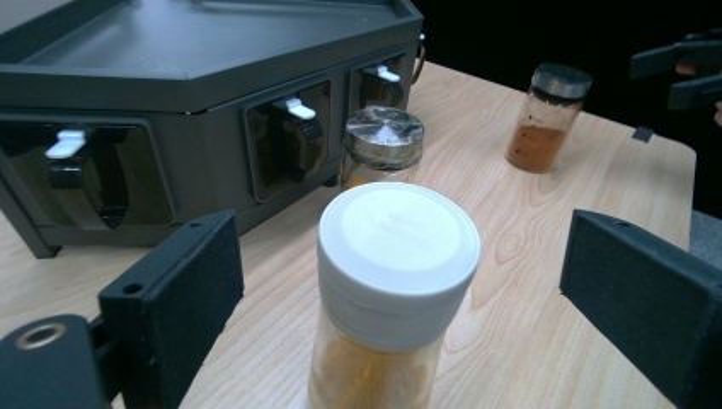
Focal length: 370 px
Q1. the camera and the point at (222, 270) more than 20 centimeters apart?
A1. No.

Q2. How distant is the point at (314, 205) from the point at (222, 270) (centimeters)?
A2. Estimated: 30.6 centimeters.

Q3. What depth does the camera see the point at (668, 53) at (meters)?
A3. Close to 0.439 meters.

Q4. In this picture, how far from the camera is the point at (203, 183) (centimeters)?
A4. Somewhere near 28.2 centimeters.

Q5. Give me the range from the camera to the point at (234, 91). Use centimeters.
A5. It's 26.1 centimeters away.

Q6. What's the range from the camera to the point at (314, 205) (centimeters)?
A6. 39.2 centimeters from the camera.

